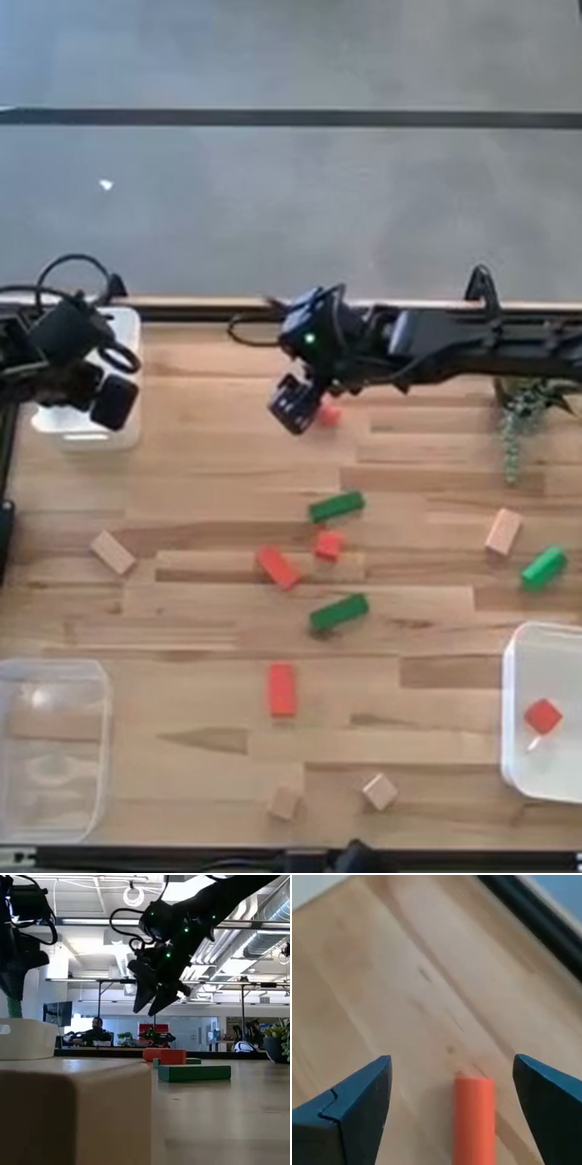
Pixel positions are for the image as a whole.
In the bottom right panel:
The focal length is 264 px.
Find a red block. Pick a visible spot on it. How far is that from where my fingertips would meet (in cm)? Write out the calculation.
Where the fingertips would meet: at (457, 1065), depth: about 10.9 cm
Red block: at (474, 1117), depth: about 18.1 cm
Forward = object depth - fingertip depth = 18.1 - 10.9 = 7.2 cm
Right of the fingertips: about 1.9 cm
Down from the fingertips: about 4.9 cm
Straight-line distance = sqrt(forward^2 + right^2 + down^2) = sqrt(7.2^2 + 1.9^2 + 4.9^2) = 8.9 cm
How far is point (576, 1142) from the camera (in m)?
0.068
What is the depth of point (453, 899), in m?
0.269
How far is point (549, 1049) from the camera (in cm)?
22.2
